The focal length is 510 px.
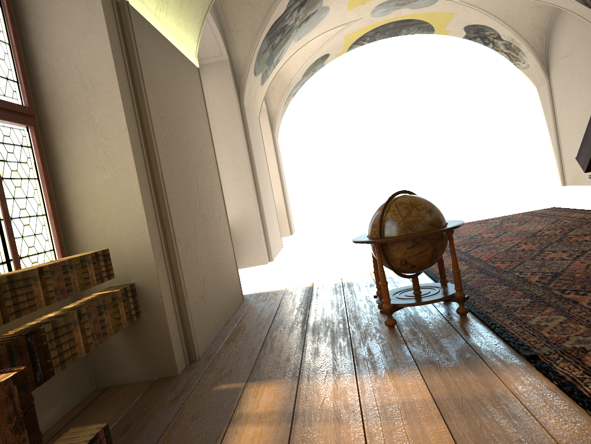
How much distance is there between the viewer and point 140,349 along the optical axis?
5314 millimetres

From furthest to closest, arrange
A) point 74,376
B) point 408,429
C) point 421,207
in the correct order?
point 421,207 > point 74,376 > point 408,429

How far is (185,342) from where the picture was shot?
5.71 meters

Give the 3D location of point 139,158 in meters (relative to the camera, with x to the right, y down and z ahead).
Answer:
(-1.61, -0.76, 5.31)

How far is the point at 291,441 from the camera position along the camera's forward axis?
135 inches

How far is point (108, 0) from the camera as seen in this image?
5.22m

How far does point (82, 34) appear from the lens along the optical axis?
5.08 m

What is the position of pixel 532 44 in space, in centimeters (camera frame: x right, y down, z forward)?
(914, -720, 1969)

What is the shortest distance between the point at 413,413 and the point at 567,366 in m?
1.21

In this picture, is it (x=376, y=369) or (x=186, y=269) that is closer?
(x=376, y=369)

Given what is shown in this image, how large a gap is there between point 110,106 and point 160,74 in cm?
137

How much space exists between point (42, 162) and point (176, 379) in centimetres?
252

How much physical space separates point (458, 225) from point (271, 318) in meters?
2.90

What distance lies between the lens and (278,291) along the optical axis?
8997mm

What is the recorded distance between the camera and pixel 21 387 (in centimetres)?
134

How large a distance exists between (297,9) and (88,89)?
995 centimetres

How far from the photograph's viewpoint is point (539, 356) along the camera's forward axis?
397cm

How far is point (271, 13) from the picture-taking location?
12.3 m

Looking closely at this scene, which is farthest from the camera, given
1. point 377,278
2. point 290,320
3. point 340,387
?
point 290,320

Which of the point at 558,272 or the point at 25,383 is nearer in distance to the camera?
the point at 25,383

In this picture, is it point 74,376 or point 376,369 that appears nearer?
point 376,369

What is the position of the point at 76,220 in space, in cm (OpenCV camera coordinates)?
(-224, -12, 524)

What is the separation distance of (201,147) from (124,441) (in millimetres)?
4779
